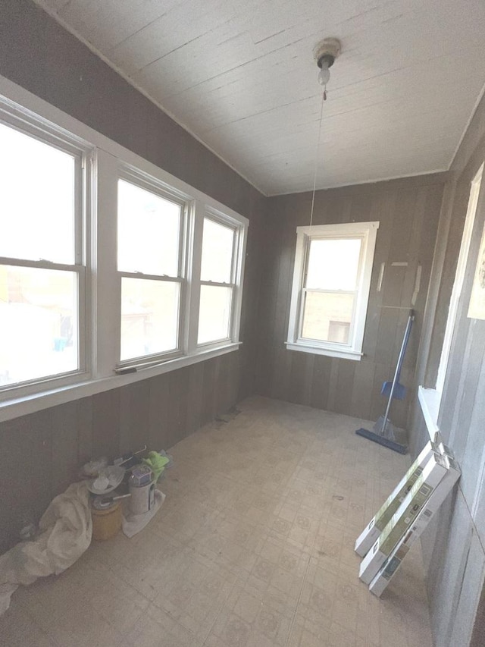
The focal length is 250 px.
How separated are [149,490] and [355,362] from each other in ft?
7.81

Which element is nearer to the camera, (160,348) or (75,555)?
(75,555)

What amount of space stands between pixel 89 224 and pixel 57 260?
0.26 metres

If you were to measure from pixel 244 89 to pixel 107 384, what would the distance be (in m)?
2.01

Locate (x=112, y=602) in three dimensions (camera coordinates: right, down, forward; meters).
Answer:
(-0.56, 1.21, 1.09)

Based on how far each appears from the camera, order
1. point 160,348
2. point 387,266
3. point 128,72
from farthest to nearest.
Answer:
1. point 387,266
2. point 160,348
3. point 128,72

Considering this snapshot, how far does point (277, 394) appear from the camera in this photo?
11.0 ft

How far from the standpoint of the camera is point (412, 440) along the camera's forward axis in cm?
228

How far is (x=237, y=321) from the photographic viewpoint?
2932 mm

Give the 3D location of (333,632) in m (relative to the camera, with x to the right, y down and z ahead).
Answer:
(0.38, 1.28, 1.04)

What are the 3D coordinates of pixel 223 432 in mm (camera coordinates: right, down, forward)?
(-193, 1091, 2504)

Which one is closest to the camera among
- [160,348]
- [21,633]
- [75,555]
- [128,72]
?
[21,633]

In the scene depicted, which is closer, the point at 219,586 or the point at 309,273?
the point at 219,586

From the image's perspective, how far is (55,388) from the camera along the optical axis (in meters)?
1.36

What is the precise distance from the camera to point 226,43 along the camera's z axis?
125 cm

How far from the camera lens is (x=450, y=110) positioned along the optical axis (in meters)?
1.60

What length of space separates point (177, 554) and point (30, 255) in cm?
171

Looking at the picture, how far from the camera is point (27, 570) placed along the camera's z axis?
1126 mm

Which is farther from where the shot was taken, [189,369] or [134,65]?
[189,369]

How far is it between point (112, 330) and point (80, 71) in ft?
4.45

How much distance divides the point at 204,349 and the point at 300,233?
1.83 meters

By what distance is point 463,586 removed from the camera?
87 centimetres

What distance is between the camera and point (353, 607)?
1.13m
